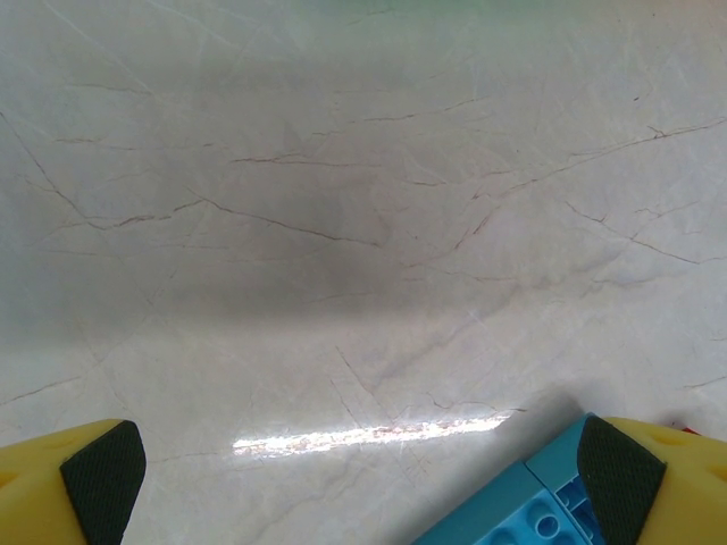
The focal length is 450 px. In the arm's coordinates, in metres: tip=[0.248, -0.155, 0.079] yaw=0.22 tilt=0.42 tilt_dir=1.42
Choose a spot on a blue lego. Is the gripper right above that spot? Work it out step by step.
Blue lego: at (529, 511)
Where the gripper would land: (329, 364)
Offset right in the image ≈ 0.066 m
Offset up in the image ≈ -0.050 m
Image right, in the arm's axes = (cos(yaw), sin(yaw)) = (cos(0.22), sin(0.22)) = (0.976, 0.218)
Image up, in the arm's axes = (-sin(yaw), cos(yaw)) = (-0.218, 0.976)
Move = offset right · image right + offset up · image up = 0.066 · (0.976, 0.218) + (-0.050) · (-0.218, 0.976) = (0.075, -0.034) m
New position = tip + move = (0.248, -0.155) + (0.075, -0.034) = (0.323, -0.189) m
Length of the move = √(0.075² + (-0.034)²) = 0.082 m
Lined up (within 0.02 m)? 0.082 ≥ 0.02, so no
